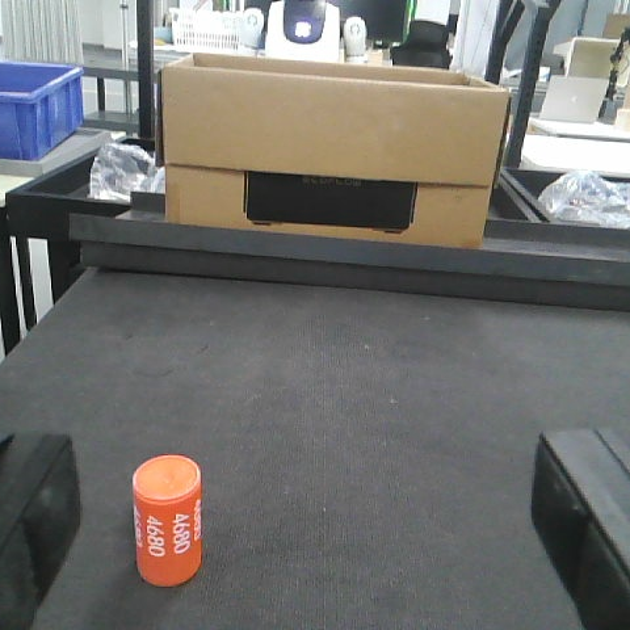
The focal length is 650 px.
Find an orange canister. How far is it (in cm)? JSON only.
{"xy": [167, 479], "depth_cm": 44.3}
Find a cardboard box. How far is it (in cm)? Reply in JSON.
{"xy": [298, 147], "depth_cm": 87.6}
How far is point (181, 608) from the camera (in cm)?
44.3
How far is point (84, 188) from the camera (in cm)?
145.6
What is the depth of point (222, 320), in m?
0.832
